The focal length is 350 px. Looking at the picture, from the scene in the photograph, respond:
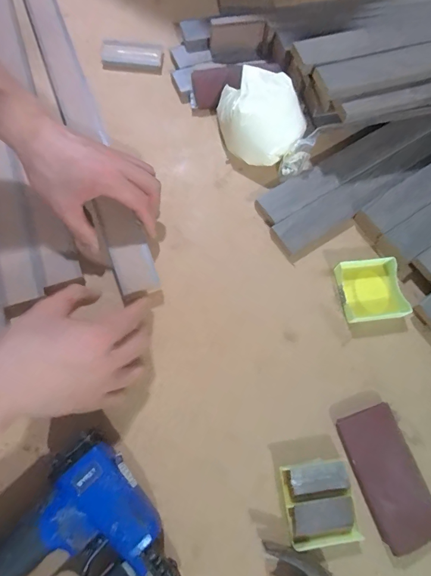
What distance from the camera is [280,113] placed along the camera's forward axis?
411 mm

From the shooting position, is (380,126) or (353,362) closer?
(353,362)

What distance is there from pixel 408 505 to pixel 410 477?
0.076ft

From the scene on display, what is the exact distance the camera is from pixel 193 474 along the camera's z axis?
32.5 cm

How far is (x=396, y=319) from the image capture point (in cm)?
38.5

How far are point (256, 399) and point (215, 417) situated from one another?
0.045 m

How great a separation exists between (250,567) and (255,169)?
0.421 meters

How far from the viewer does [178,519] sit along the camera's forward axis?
308mm

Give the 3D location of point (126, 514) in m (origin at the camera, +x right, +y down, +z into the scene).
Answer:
(-0.071, 0.180, 0.277)

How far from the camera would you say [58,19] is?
0.477 m

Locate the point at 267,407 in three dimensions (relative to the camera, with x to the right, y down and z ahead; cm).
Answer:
(5.2, 12.0, 35.0)

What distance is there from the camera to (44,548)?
27.4cm

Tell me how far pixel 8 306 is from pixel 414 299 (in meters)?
0.439

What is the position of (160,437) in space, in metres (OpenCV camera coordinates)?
(-0.053, 0.144, 0.337)

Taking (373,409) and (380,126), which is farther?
(380,126)

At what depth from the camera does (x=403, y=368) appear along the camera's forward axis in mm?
371

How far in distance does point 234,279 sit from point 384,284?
0.173 metres

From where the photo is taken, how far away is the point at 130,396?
33.6cm

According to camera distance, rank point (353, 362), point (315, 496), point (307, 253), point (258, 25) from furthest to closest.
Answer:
point (258, 25) > point (307, 253) > point (353, 362) > point (315, 496)

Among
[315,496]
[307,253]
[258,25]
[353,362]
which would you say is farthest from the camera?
[258,25]

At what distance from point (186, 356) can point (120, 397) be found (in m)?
0.077

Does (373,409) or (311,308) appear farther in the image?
(311,308)

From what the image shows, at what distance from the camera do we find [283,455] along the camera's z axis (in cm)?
33.3
